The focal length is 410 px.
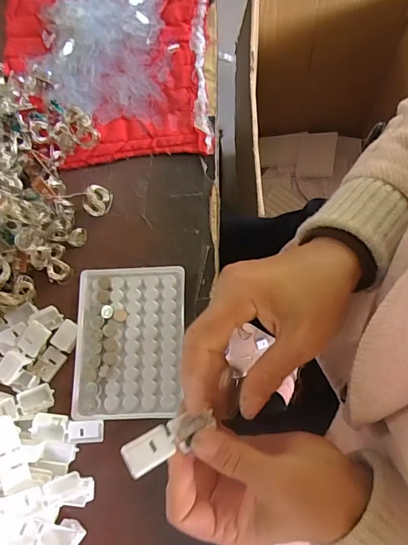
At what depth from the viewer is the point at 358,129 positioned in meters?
1.066

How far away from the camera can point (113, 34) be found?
0.452 meters

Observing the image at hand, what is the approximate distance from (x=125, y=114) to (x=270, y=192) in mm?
700

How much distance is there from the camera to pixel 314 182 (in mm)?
1067

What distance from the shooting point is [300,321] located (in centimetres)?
24.1

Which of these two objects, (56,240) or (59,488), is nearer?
(59,488)

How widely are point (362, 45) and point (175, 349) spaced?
0.799 metres

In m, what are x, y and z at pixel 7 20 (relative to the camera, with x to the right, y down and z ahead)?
(-0.215, -0.275, 0.480)

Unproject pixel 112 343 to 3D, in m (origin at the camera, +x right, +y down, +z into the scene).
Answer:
(-0.079, 0.062, 0.360)

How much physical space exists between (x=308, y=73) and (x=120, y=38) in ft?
1.979

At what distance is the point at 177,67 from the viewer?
1.462 feet

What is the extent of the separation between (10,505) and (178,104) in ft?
1.246

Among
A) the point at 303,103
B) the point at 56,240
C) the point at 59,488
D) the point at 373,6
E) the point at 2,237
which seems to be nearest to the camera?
the point at 59,488

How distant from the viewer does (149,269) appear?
0.376 metres

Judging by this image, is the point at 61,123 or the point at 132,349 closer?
the point at 132,349

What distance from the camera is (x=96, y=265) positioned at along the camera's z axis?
39.1 centimetres

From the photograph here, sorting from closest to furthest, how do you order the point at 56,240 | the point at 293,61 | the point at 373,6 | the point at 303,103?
the point at 56,240, the point at 373,6, the point at 293,61, the point at 303,103

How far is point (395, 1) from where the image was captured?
2.471 feet

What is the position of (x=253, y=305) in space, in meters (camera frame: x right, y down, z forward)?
(0.029, 0.019, 0.239)

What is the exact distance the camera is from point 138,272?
37.7 centimetres

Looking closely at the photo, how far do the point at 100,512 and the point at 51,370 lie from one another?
123 mm

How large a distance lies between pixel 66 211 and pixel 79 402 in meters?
0.176

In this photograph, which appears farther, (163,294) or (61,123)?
(61,123)
